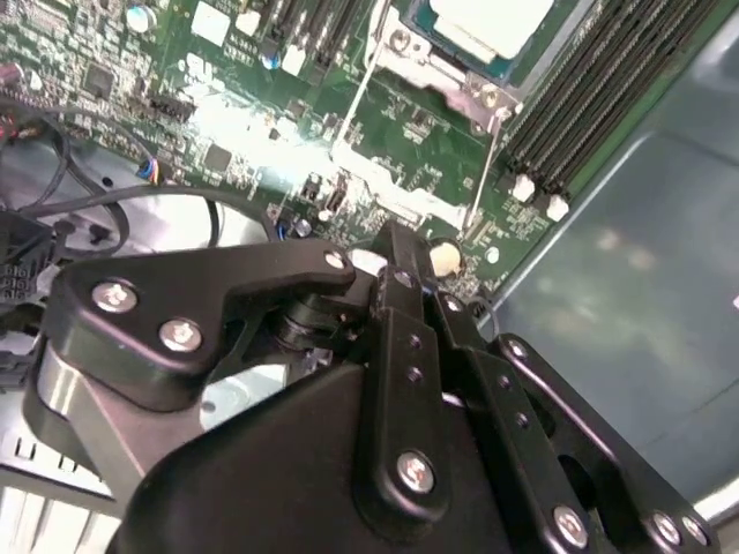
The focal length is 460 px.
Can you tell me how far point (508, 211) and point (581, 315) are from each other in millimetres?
67

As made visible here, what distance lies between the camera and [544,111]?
0.675ft

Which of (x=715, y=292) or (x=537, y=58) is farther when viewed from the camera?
(x=537, y=58)

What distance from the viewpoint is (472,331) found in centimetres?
11.9

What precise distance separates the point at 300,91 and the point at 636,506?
0.626 feet

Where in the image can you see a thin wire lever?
[487, 162]

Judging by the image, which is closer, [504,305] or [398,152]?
[398,152]

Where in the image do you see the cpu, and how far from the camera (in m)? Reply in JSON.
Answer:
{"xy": [491, 21], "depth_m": 0.182}

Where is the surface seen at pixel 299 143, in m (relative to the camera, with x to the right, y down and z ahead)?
(-0.032, -0.062, 0.216)

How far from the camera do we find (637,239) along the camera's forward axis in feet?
0.60

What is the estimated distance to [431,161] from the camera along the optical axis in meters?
0.22

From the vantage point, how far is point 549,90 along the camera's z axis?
7.93 inches

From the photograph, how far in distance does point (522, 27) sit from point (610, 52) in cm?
4.3

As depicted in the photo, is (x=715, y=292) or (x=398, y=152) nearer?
(x=715, y=292)

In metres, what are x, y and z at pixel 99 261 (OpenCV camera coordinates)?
(-0.043, -0.002, 0.073)

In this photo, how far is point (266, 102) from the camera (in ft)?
0.68

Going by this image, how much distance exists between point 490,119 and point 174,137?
146 millimetres

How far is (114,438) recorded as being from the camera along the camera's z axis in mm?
62

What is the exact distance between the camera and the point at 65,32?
0.628ft
